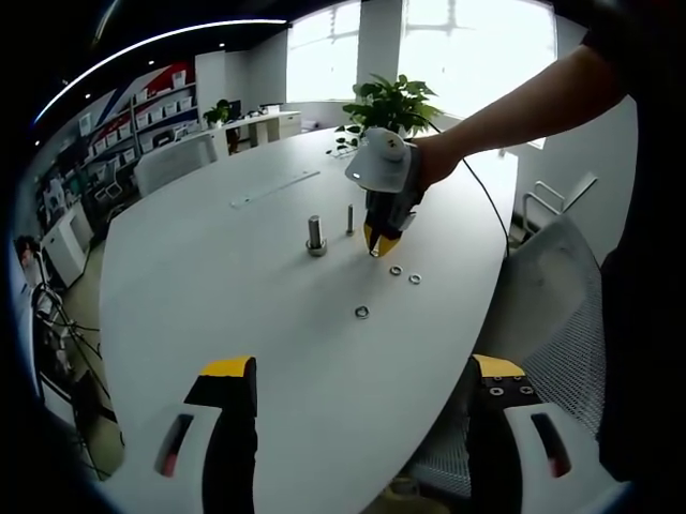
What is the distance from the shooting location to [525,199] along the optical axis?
1056 mm

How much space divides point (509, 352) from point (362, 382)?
192 mm

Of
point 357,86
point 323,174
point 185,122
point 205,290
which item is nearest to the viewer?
point 205,290

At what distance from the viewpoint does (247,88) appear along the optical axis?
3.33m

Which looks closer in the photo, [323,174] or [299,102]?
[323,174]

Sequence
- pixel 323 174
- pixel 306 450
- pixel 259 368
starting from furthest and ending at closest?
pixel 323 174
pixel 259 368
pixel 306 450

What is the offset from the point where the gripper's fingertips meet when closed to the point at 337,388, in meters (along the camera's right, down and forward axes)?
(-0.023, 0.076, 0.101)

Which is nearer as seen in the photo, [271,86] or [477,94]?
[477,94]

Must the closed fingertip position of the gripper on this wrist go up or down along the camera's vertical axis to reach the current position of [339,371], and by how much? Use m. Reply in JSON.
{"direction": "down", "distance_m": 0.062}

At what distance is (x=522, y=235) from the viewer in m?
1.33

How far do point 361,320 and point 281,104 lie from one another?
4.05 meters

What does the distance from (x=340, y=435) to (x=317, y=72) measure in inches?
154.71

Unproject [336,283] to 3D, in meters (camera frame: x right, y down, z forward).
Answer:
(-0.029, 0.031, 0.330)

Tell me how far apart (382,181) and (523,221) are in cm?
141.1

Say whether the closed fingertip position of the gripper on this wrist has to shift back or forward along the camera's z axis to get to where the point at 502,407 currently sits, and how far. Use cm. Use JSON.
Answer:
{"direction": "back", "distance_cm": 5.6}

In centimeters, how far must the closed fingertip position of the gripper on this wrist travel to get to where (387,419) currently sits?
13.1

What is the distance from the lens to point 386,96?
0.74m

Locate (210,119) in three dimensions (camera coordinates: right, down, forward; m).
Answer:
(-1.859, -1.833, 2.039)

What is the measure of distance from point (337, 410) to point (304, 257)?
0.798ft

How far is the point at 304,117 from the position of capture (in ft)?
10.26

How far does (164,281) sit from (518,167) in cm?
267.0

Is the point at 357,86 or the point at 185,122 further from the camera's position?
the point at 185,122

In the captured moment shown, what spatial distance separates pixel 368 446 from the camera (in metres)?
0.17

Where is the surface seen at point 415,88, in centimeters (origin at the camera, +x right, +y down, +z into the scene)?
(24.0, -70.1, 69.5)

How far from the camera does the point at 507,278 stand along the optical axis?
1.160ft

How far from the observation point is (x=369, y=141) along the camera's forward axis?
0.22 m

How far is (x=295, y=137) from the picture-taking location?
1128mm
